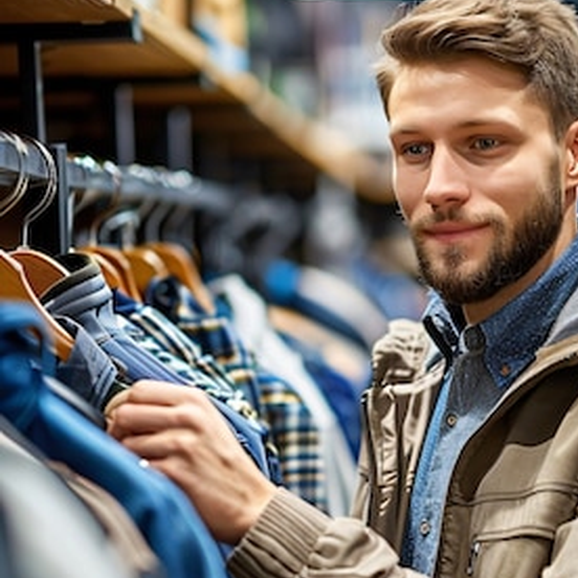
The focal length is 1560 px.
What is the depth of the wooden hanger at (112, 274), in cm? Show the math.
Endpoints: (89, 245), (141, 300)
Physical size: about 10.2 cm
Apparent size = sqrt((141 - 89)^2 + (300 - 245)^2) = 76 px
Distance from the camera = focal length * physical size / apparent size = 1560 * 10.2 / 76 = 209.4 cm
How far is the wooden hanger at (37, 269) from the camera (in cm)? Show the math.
Endpoints: (18, 247), (47, 295)
Physical size: about 5.7 cm
Apparent size = sqrt((47 - 18)^2 + (295 - 247)^2) = 56 px
Distance from the camera = focal length * physical size / apparent size = 1560 * 5.7 / 56 = 158.8 cm
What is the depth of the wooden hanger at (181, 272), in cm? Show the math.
Endpoints: (160, 241), (212, 312)
Physical size: about 13.9 cm
Apparent size = sqrt((212 - 160)^2 + (312 - 241)^2) = 88 px
Distance from the camera = focal length * physical size / apparent size = 1560 * 13.9 / 88 = 246.4 cm
